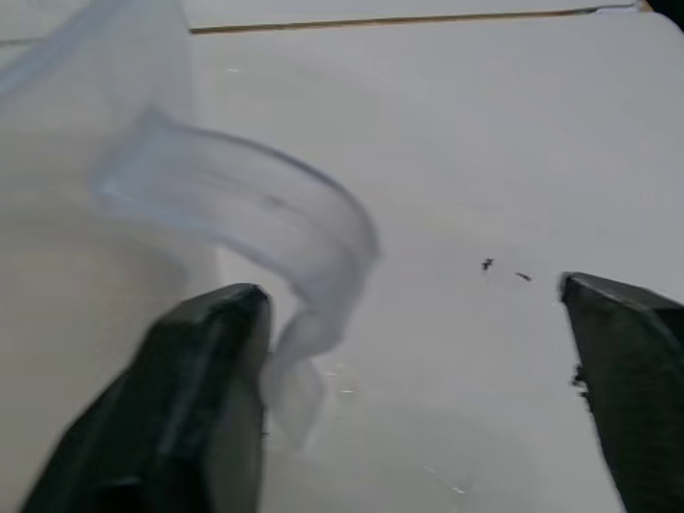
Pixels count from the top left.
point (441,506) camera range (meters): 0.109
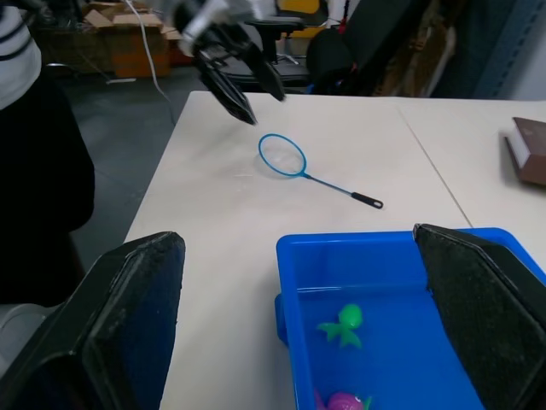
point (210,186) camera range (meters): 0.415
